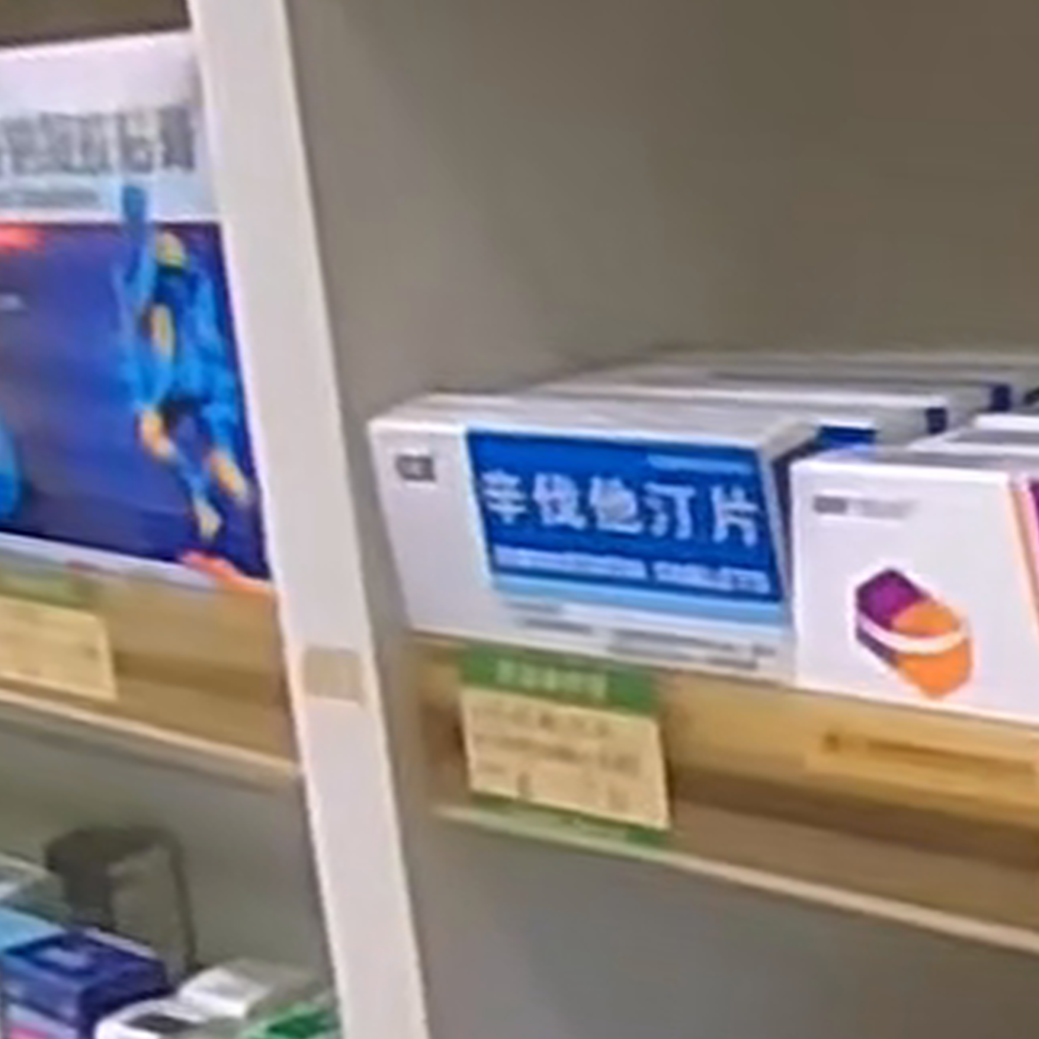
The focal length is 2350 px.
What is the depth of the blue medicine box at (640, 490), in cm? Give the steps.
Opposite edges: (375, 493), (788, 544)
Actual span ≈ 8.6 cm
Span in the image = √((788 − 375)² + (544 − 493)²) = 416 px
Distance = focal length × actual span ÷ span in the image = 2350 × 8.6 ÷ 416 = 48.6 cm
